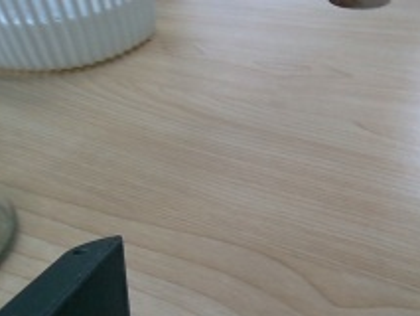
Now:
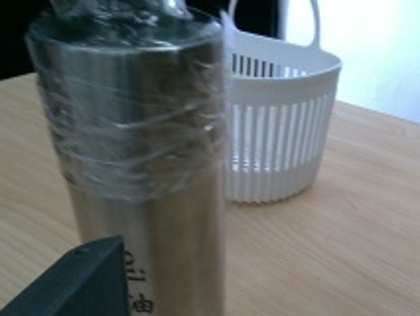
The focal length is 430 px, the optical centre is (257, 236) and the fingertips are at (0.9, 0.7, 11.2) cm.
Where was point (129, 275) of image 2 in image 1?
out of view
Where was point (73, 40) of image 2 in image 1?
out of view
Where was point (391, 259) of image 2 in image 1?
[238, 94]
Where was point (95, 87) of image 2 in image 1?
out of view
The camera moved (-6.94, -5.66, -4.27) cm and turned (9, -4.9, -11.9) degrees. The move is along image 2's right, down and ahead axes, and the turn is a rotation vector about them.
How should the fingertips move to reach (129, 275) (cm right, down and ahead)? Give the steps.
Match in image 1: out of view, so can't triangulate
Depth by eye ≈ 14.8 cm
Right of the camera = (x − centre x) × depth / focal length = (129 − 257) × 14.8 / 430 = -4.4 cm
Down from the camera = (y − centre y) × depth / focal length = (275 − 236) × 14.8 / 430 = 1.3 cm
From the fingertips = (right, down, depth) − fingertips = (-4.4, 1.3, 14.8) − (0.9, 0.7, 11.2) = (-5.3, 0.6, 3.6) cm
Between the fingers? no
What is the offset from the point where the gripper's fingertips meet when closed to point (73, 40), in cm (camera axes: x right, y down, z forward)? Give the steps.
Match in image 1: out of view, so can't triangulate
Depth by eye ≈ 10.7 cm
Right of the camera = (x − centre x) × depth / focal length = (73 − 257) × 10.7 / 430 = -4.6 cm
Down from the camera = (y − centre y) × depth / focal length = (40 − 236) × 10.7 / 430 = -4.9 cm
From the fingertips = (right, down, depth) − fingertips = (-4.6, -4.9, 10.7) − (0.9, 0.7, 11.2) = (-5.5, -5.6, -0.5) cm
Between the fingers? no
